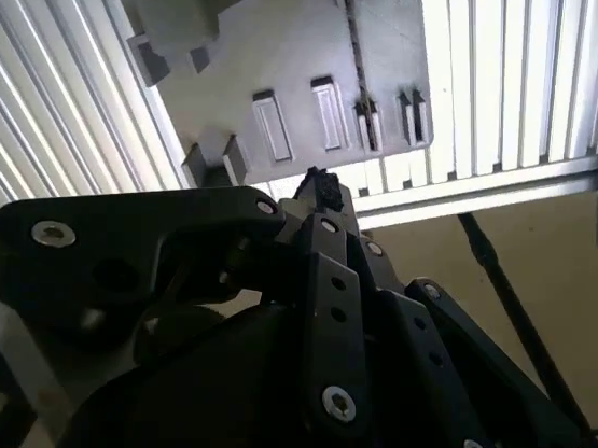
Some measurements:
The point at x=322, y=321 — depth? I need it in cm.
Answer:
7.8 centimetres
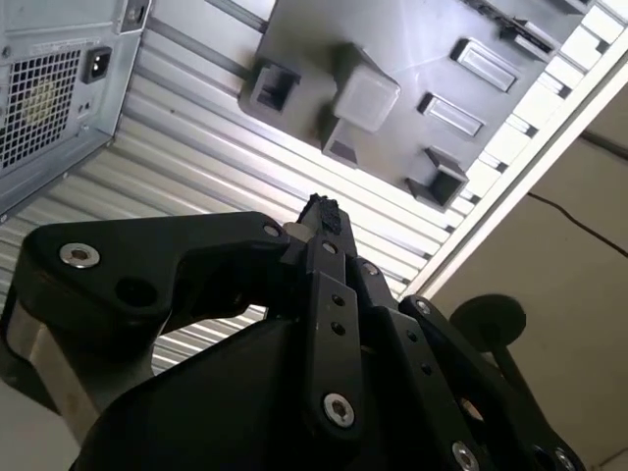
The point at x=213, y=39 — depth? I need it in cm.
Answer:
31.3 centimetres
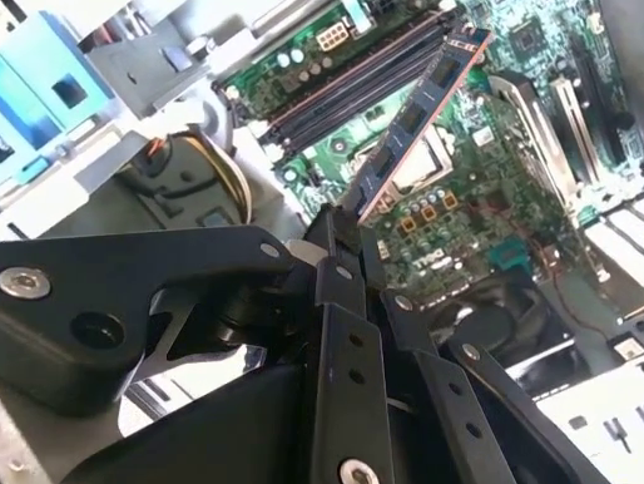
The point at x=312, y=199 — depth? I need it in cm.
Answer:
39.0 centimetres
